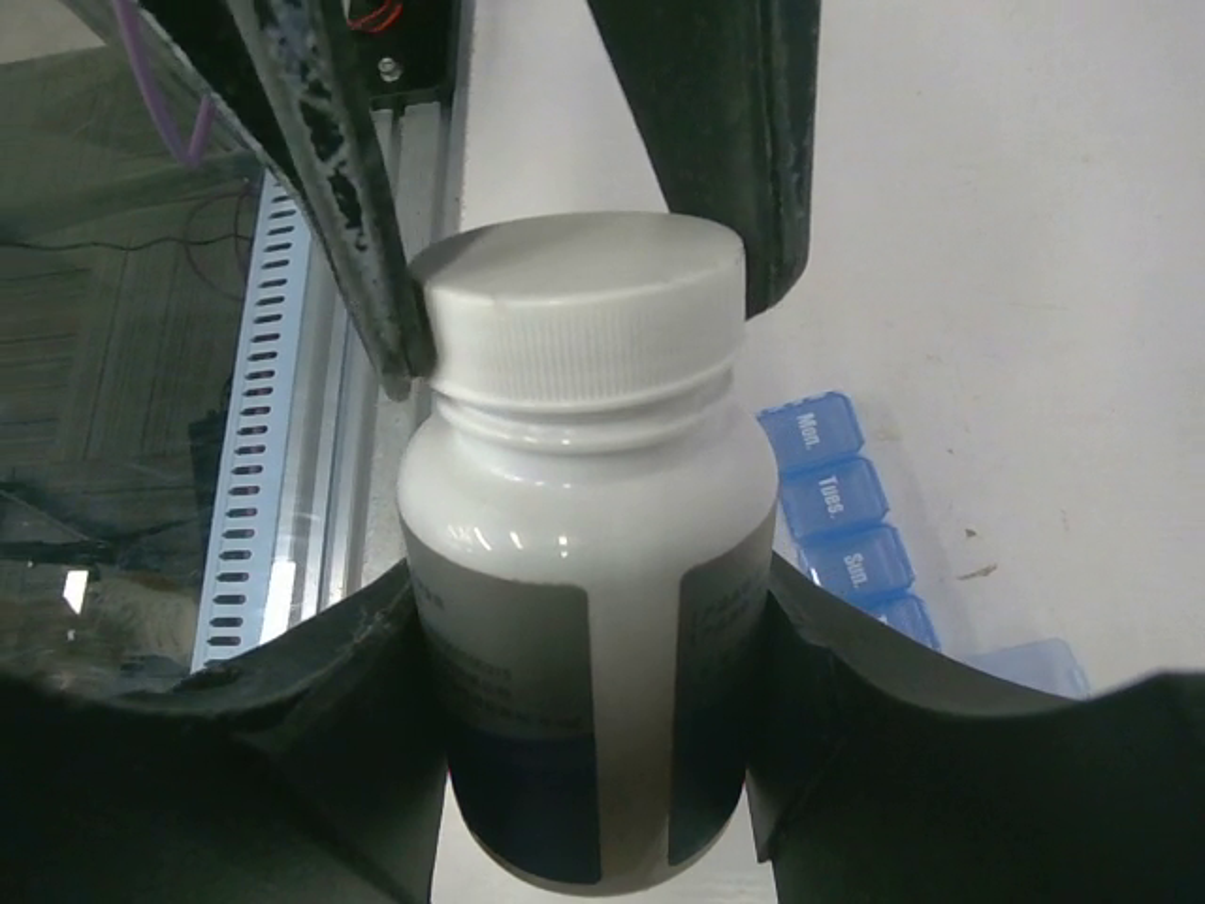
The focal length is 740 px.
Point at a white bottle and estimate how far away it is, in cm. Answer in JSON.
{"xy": [588, 484], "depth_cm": 8.1}
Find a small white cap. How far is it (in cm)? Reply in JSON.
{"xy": [571, 311], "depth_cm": 7.2}
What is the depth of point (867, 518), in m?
0.288
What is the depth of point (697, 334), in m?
0.078
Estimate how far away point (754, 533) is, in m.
0.091
